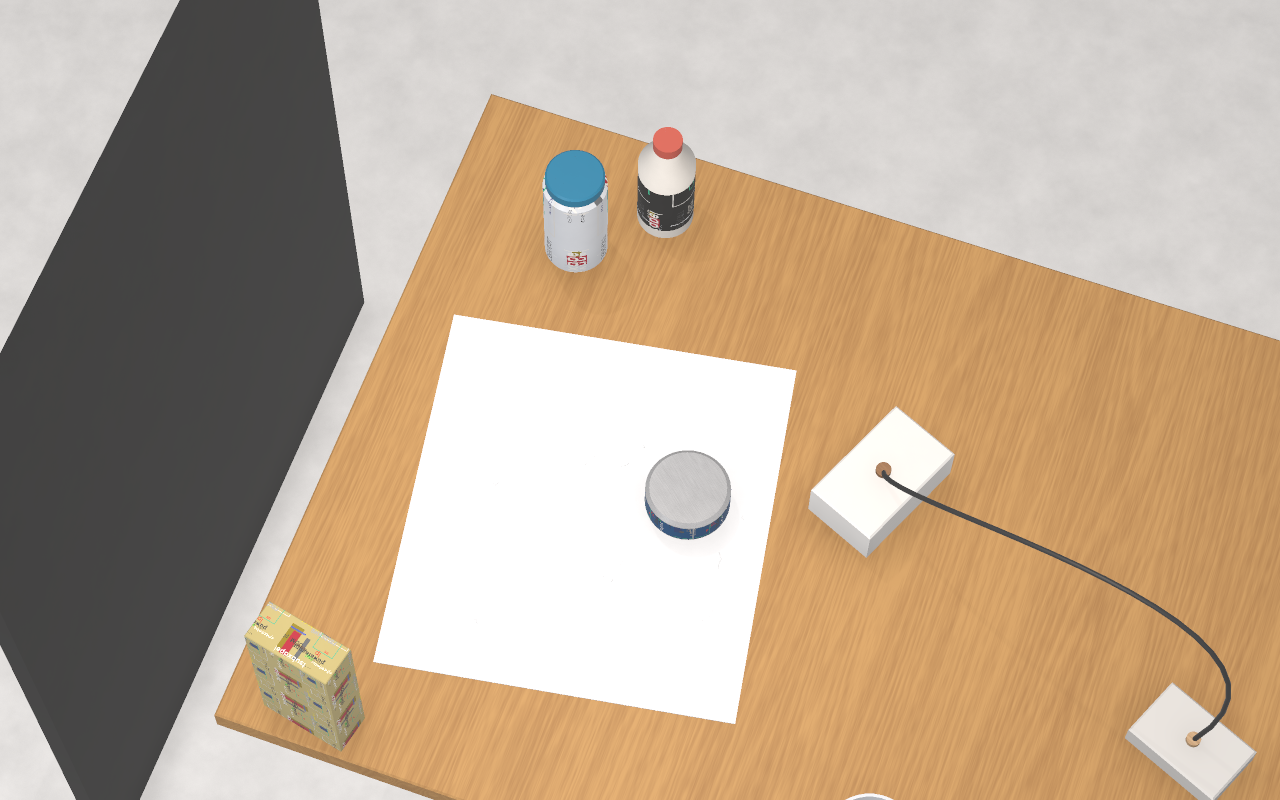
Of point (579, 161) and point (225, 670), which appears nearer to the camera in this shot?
point (579, 161)

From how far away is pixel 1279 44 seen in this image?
3972 mm

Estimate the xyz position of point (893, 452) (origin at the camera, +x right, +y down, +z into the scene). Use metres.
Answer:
(0.250, 0.052, 2.966)

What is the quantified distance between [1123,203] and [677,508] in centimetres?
114.2

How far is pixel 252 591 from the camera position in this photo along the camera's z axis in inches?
142.24

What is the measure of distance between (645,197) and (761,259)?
0.143 m

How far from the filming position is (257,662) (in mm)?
2780

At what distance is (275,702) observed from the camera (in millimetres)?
2861

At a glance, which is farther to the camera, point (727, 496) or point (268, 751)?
point (268, 751)

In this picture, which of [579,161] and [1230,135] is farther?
[1230,135]

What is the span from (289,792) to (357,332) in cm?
60.6

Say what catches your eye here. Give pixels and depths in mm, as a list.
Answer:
- jar [575,211]: 2989 mm
- can [687,495]: 2957 mm

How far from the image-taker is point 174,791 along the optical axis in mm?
3501

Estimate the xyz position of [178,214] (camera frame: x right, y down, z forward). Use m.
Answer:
(-0.452, -0.182, 2.948)

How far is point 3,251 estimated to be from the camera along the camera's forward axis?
3.815m

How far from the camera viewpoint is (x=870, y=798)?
9.139 ft

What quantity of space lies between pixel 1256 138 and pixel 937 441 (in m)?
1.131

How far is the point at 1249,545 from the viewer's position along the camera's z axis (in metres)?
2.979
